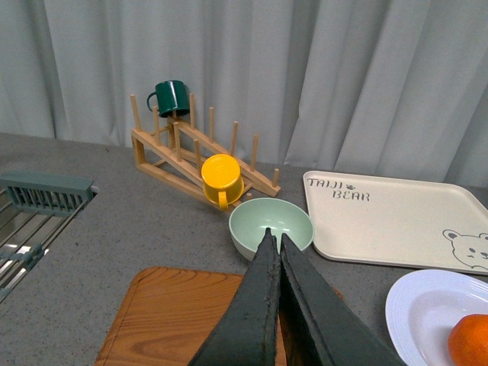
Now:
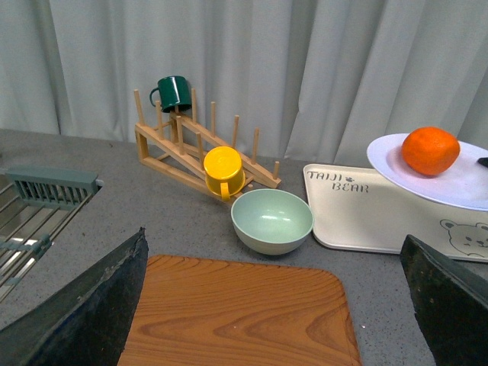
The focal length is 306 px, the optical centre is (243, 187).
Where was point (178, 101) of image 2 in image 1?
[175, 106]
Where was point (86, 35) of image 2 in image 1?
[82, 38]
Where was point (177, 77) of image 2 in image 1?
[175, 81]
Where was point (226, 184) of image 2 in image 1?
[224, 193]
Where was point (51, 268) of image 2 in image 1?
[42, 280]
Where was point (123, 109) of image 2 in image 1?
[119, 113]
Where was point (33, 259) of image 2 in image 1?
[24, 270]
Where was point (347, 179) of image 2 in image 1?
[348, 187]
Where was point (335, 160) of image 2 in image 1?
[335, 167]
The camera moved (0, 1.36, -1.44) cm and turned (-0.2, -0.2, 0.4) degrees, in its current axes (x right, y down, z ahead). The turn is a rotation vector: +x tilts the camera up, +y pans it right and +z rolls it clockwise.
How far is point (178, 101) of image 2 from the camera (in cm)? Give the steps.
Match in image 1: (175, 106)
Lens distortion: small
With the camera's turn undone = (175, 106) rotated by (0.2, 0.2, -0.4) degrees = (175, 105)
Parallax in y = 105 - 101 = 4 px, too small to triangulate
Depth ≈ 68.7 cm
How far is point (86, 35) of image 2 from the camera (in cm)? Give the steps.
Match in image 1: (82, 38)
Lens distortion: small
With the camera's turn undone = (82, 38) rotated by (0.2, 0.2, -0.4) degrees = (82, 38)
Parallax in x = 82 - 86 = -4 px, too small to triangulate
Depth ≈ 67.1 cm
